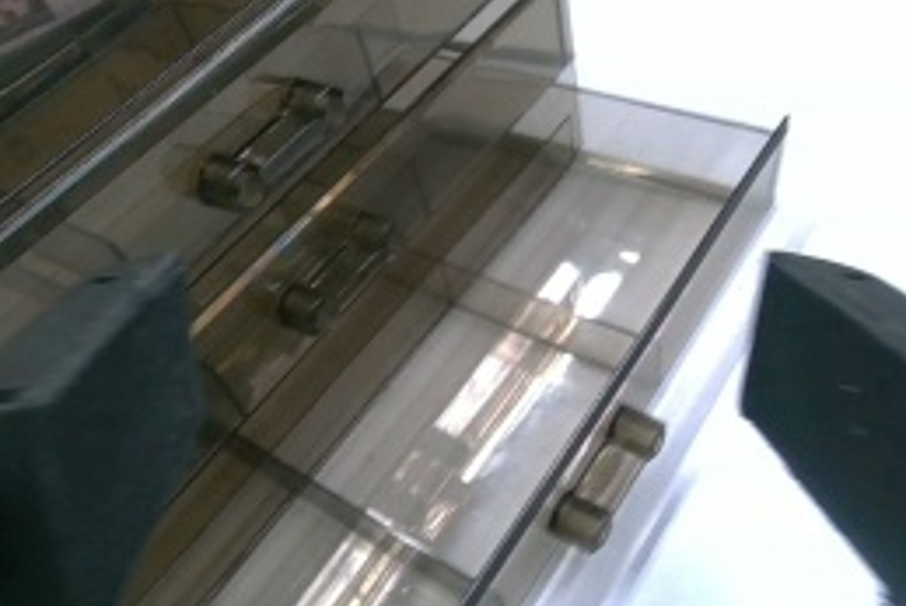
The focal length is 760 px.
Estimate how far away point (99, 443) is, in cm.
7.8
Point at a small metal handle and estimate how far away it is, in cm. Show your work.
Pixel: (631, 446)
Edge pixels: (569, 542), (645, 416)
Size in the image = √((645 − 569)² + (542 − 416)²) = 147 px
Real size ≈ 3.3 cm
Distance from the camera = focal length × real size ÷ size in the image = 760 × 3.3 ÷ 147 = 17.1 cm
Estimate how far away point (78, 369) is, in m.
0.074
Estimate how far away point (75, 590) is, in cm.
7.4
